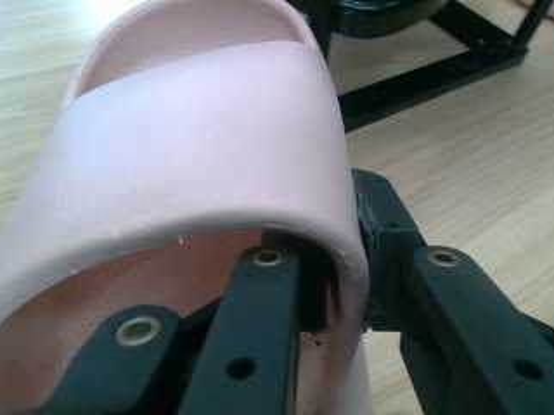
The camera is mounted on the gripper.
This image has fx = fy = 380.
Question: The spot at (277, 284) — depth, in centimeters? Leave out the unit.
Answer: 6.9

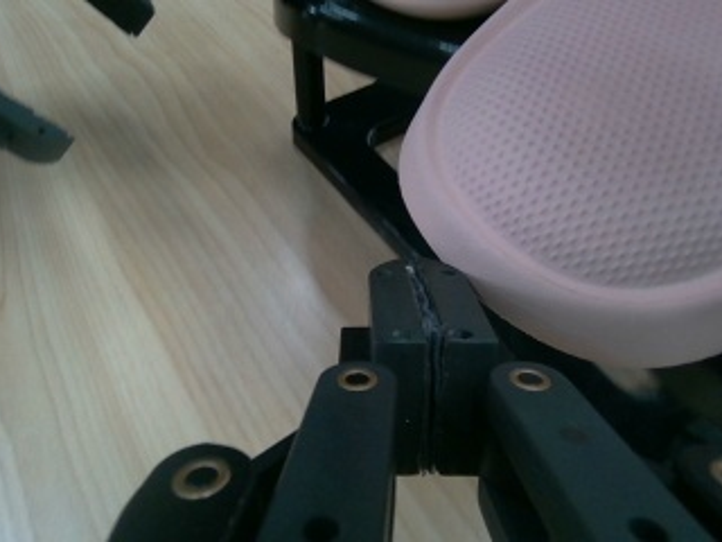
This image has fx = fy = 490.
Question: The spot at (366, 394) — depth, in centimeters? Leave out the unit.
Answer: 6.8

